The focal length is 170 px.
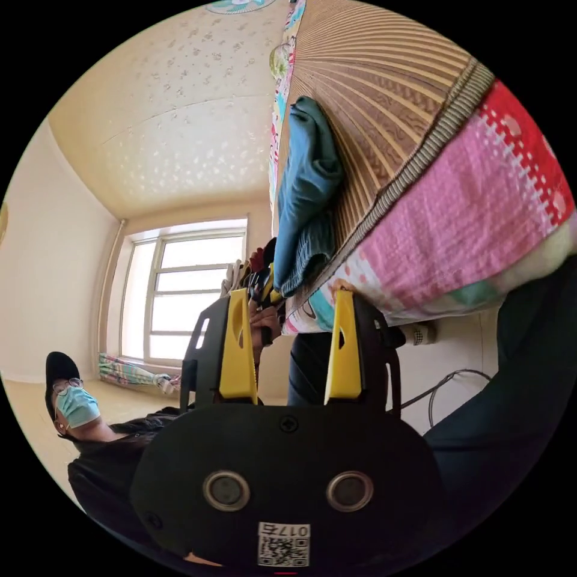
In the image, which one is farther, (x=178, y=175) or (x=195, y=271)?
(x=195, y=271)

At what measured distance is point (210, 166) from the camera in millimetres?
1546

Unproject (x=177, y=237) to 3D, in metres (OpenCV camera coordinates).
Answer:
(-1.798, -0.936, 2.276)

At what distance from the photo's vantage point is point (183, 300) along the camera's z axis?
2165 millimetres

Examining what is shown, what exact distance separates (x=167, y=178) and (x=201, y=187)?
497 mm

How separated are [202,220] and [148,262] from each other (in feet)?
3.933

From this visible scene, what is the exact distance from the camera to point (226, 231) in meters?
2.333

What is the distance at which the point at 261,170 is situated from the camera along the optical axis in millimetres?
1704

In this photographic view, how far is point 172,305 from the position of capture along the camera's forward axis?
214.6 centimetres

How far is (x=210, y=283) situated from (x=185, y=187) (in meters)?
1.419

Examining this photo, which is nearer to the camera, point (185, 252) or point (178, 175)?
point (178, 175)

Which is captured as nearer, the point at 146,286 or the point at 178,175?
the point at 178,175

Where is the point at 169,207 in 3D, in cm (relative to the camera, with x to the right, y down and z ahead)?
(-189.1, -139.5, 205.8)

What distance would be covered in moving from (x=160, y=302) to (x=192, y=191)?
1.698 m

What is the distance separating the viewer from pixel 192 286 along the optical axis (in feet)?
7.223

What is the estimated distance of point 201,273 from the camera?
2.243 metres

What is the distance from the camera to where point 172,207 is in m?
2.089

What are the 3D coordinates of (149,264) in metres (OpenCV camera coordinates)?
(-2.305, -0.506, 2.203)

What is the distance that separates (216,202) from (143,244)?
5.145 ft

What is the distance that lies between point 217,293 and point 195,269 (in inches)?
20.84

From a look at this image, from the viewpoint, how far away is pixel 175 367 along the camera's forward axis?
1918 mm
